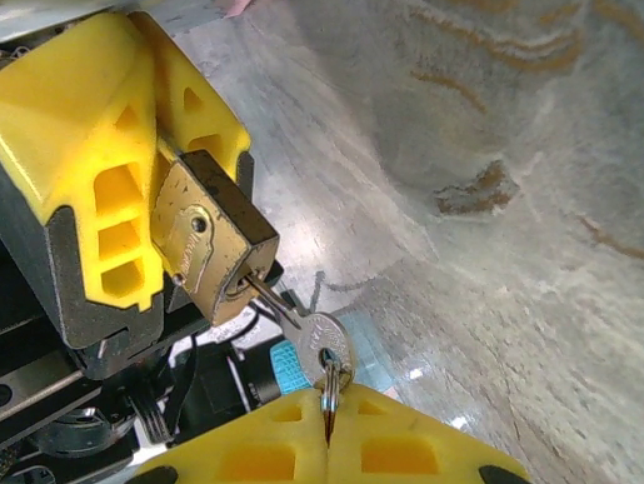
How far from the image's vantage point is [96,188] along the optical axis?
10.0 centimetres

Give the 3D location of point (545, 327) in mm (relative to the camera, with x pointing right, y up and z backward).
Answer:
(30, -11, -65)

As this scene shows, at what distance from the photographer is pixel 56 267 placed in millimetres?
98

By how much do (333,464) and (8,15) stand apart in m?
0.091

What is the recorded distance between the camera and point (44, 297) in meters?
0.107

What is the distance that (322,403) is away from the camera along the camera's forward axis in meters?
0.084

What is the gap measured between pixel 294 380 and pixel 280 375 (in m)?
0.014

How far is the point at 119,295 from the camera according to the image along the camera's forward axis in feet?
0.377

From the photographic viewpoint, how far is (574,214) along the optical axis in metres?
0.051

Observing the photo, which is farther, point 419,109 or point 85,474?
point 85,474

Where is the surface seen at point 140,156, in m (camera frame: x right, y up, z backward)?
(-0.037, 0.018, -0.100)

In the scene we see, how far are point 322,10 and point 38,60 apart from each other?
5.7 centimetres

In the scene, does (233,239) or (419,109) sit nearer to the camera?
(419,109)

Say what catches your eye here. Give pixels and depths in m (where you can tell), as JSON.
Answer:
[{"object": "key", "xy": [322, 347]}, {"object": "brass padlock", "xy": [210, 244], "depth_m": 0.100}]

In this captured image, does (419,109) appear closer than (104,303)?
Yes

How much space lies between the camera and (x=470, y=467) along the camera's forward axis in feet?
0.208

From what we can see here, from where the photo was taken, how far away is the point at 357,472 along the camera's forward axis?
6.3 centimetres

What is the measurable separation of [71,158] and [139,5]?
4.3 cm
